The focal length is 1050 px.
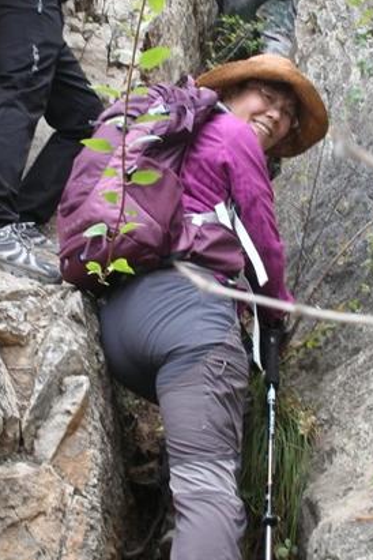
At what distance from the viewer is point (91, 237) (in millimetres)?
4534

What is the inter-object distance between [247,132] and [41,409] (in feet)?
5.50

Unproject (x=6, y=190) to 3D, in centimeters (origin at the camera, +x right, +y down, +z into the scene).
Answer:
(-90, -45, 526)

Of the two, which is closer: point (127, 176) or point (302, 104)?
point (127, 176)

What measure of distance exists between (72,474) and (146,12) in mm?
1893

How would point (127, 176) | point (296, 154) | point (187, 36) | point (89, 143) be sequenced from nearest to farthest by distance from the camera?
point (89, 143) < point (127, 176) < point (296, 154) < point (187, 36)

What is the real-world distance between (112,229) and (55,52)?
155cm

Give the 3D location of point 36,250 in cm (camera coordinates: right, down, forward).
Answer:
(-75, -15, 521)

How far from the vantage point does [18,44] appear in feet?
17.8

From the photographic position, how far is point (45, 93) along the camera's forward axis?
216 inches

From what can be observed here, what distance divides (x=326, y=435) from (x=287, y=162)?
2.42 metres

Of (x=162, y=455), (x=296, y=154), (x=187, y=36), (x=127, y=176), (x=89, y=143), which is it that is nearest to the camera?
(x=89, y=143)

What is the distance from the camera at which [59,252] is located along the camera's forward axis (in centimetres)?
483

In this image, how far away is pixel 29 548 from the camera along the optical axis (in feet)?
13.1

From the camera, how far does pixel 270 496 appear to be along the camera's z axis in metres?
4.35

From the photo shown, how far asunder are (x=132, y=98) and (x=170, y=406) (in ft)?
4.68

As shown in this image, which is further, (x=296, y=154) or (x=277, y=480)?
(x=296, y=154)

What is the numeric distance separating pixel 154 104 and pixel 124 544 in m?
1.99

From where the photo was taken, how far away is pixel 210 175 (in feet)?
15.9

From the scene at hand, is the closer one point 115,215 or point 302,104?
point 115,215

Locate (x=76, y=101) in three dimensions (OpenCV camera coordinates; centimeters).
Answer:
(-61, -100, 588)

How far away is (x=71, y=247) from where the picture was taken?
466 centimetres

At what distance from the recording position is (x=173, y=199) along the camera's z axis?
4.59 metres
